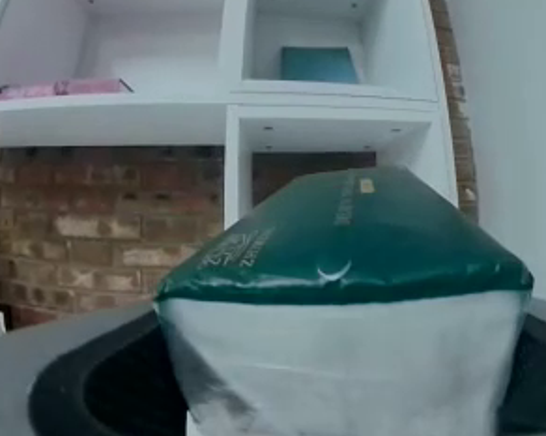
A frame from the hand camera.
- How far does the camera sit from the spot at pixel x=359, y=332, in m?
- Roughly 0.073 meters
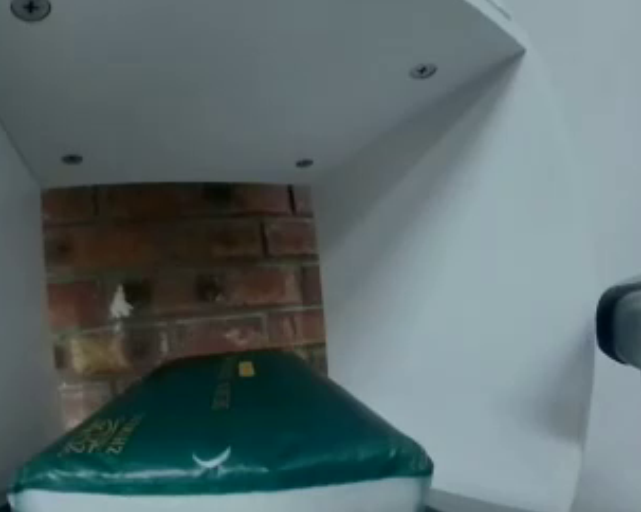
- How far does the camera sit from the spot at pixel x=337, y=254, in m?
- Roughly 0.307 meters
